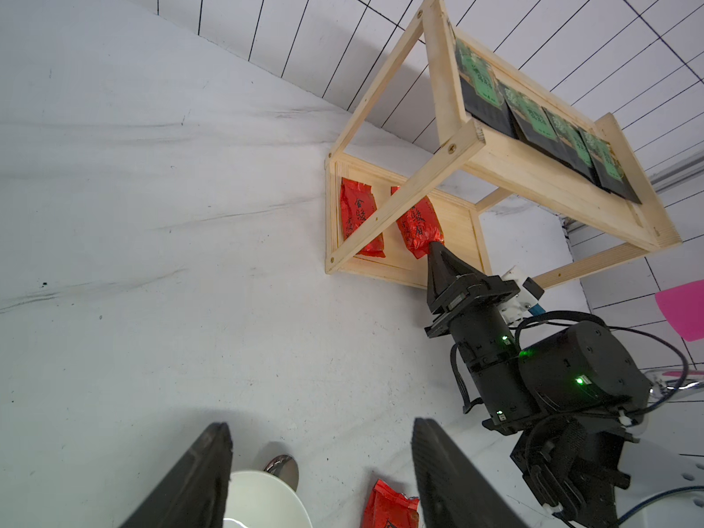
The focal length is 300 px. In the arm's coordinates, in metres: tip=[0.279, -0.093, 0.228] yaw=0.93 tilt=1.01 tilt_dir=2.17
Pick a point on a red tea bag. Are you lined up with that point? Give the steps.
Red tea bag: pixel (389, 511)
Going straight down, the gripper lands at: (204, 426)
Gap right in the picture: about 0.178 m
Gap up in the picture: about -0.069 m
Picture right, in the arm's axes = (cos(yaw), sin(yaw)) = (cos(0.93), sin(0.93)) = (0.598, 0.802)
Picture up, in the arm's axes = (-sin(yaw), cos(yaw)) = (-0.802, 0.598)
Move = gap right * picture right + gap up * picture up = 0.178 * (0.598, 0.802) + (-0.069) * (-0.802, 0.598) = (0.162, 0.101) m
Goal = tip + move = (0.279, -0.093) + (0.162, 0.101) = (0.441, 0.008) m
Distance to move = sqrt(0.162^2 + 0.101^2) = 0.191 m
Lined up (within 0.02 m)? 0.191 >= 0.02, so no
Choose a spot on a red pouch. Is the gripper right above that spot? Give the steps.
Red pouch: pixel (419, 226)
Going straight down, the gripper lands at: (204, 426)
Gap right in the picture: about 0.235 m
Gap up in the picture: about 0.222 m
Picture right, in the arm's axes = (cos(yaw), sin(yaw)) = (cos(0.93), sin(0.93)) = (0.598, 0.802)
Picture up, in the arm's axes = (-sin(yaw), cos(yaw)) = (-0.802, 0.598)
Move = gap right * picture right + gap up * picture up = 0.235 * (0.598, 0.802) + 0.222 * (-0.802, 0.598) = (-0.038, 0.321) m
Goal = tip + move = (0.279, -0.093) + (-0.038, 0.321) = (0.241, 0.228) m
Distance to move = sqrt((-0.038)^2 + 0.321^2) = 0.323 m
Lined up (within 0.02 m)? 0.323 >= 0.02, so no
